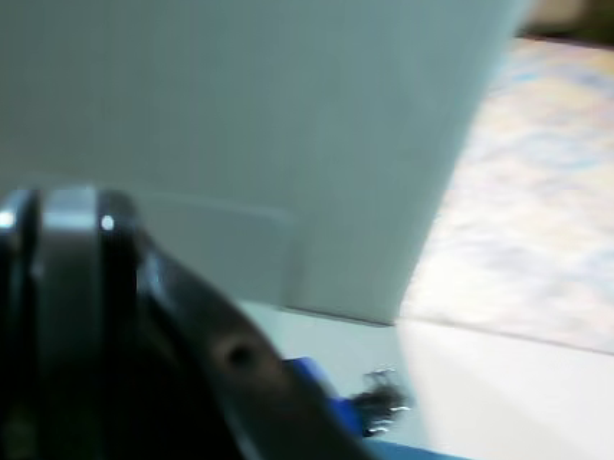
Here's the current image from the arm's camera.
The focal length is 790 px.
Could you estimate how far pixel [434, 197] is from the camera? Tell me briefly.
The distance between the lens and pixel [434, 197] is 62.8 centimetres.
Who's closer to the camera, pixel [265, 416] or pixel [558, 224]? Tell me briefly.
Out of pixel [265, 416] and pixel [558, 224], closest to the camera is pixel [265, 416].
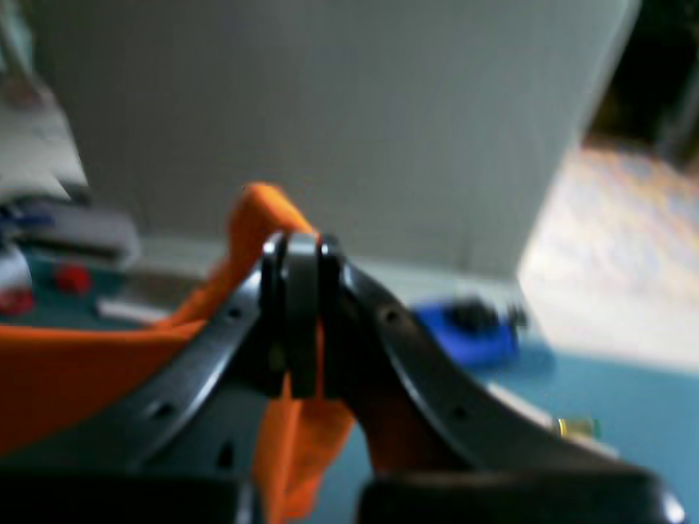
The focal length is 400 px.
Could you estimate how far pixel [598, 185] is from the camera? Tell me briefly.
The distance between the lens and pixel [598, 185] is 109.9 centimetres.
Who's closer to the camera, pixel [160, 415] or pixel [296, 182]? Tell me briefly.
Out of pixel [160, 415] and pixel [296, 182], closest to the camera is pixel [160, 415].
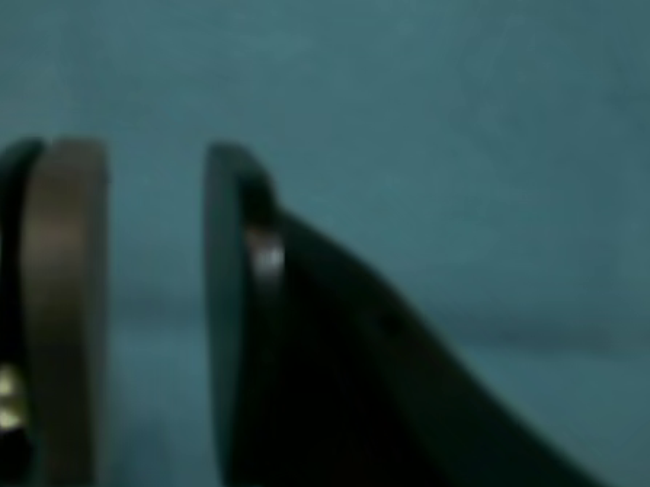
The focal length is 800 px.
Could you estimate how far pixel [47, 218] is from the camera? Tell me briefly.
The distance between the lens and pixel [47, 218] is 8.5 centimetres.
Who's closer to the camera, pixel [460, 259] or pixel [567, 477]? Tell me briefly.
Out of pixel [460, 259] and pixel [567, 477], closest to the camera is pixel [567, 477].
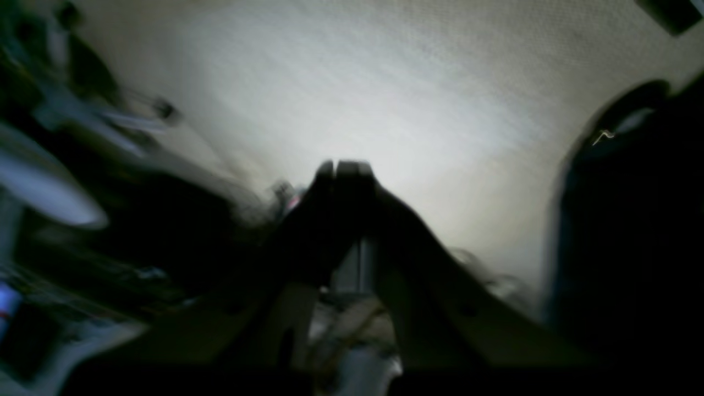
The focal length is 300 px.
Could you estimate how far pixel [656, 55] is from the camera? Tell me briefly.
The distance between the lens and pixel [656, 55] is 50.9 centimetres.
Who's closer to the camera, pixel [531, 25] or pixel [537, 136]? Tell me briefly.
Out of pixel [531, 25] and pixel [537, 136], closest to the camera is pixel [531, 25].
